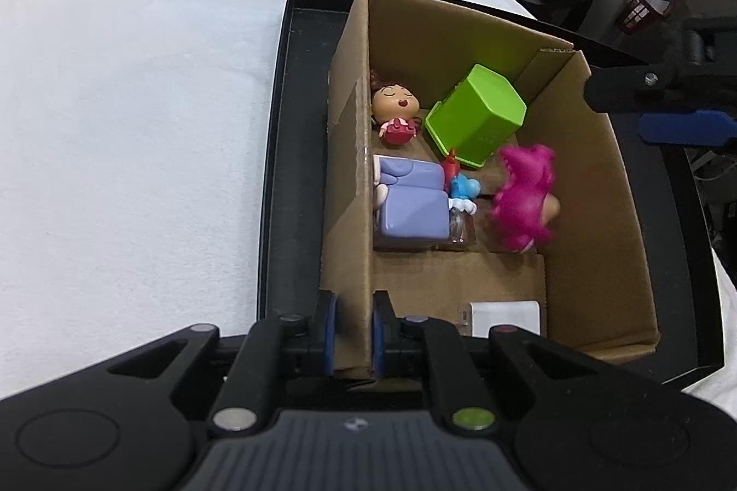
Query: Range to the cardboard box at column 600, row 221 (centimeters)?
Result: ~19.4 centimeters.
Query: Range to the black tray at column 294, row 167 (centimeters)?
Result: ~24.4 centimeters.
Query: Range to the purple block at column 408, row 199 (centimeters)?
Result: ~19.8 centimeters.
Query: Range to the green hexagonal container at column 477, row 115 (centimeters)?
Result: ~22.5 centimeters.
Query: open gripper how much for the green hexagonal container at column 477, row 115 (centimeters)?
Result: ~4.5 centimeters.
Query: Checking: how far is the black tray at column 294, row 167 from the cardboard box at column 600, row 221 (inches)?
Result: ~7.1 inches.
